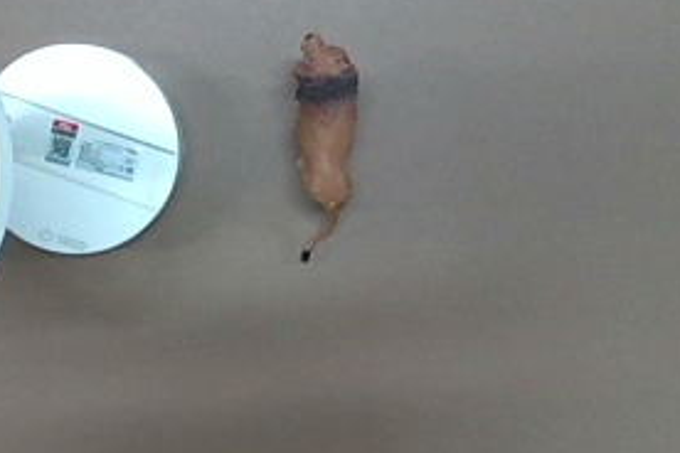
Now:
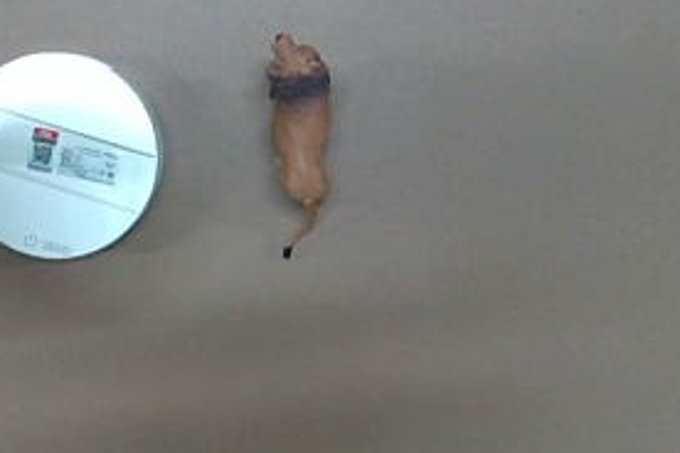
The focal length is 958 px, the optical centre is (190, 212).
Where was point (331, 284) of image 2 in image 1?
[349, 289]
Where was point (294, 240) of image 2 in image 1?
[313, 243]
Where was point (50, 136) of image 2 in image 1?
[69, 129]
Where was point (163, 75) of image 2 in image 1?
[186, 70]
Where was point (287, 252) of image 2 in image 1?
[305, 255]
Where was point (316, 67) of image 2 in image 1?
[345, 69]
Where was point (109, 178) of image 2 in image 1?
[128, 174]
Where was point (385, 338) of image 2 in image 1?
[402, 346]
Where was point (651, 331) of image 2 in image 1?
[671, 348]
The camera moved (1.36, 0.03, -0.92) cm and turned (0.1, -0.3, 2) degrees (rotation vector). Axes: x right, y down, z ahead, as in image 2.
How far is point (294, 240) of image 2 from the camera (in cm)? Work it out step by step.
In image 1: (313, 243)
Lens distortion: small
With the camera's turn undone = (313, 243) rotated by (-0.1, 0.3, -2) degrees = (319, 240)
Parallax in x = 319 − 294 = 25 px
Pixels from centre = 319 − 190 = 129 px
Depth = (focal length × move right − pixels from centre × move ahead) / parallax = (958 × 1.36 − 129 × (-0.92)) / 25 = (1302.88 − (-118.68)) / 25 = 1421.56 / 25 = 56.9 cm
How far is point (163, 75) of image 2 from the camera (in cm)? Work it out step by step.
In image 1: (186, 70)
Lens distortion: small
With the camera's turn undone = (186, 70) rotated by (-0.1, 0.3, -2) degrees = (186, 72)
Parallax in x = 186 − 163 = 23 px
Pixels from centre = 186 − 190 = -4 px
Depth = (focal length × move right − pixels from centre × move ahead) / parallax = (958 × 1.36 − (-4) × (-0.92)) / 23 = (1302.88 − 3.68) / 23 = 1299.2 / 23 = 56.5 cm
